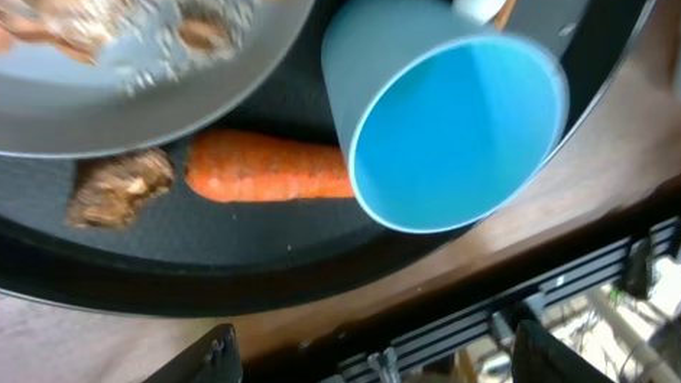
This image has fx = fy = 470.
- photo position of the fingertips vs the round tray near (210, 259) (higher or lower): Lower.
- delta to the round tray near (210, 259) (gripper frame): 3.8 in to the left / 3.3 in down / 5.8 in forward.
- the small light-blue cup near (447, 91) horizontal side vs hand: Right.
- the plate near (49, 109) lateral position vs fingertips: 5.0 in to the left.
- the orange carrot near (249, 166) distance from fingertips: 4.9 in.
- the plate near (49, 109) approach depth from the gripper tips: 4.1 in.
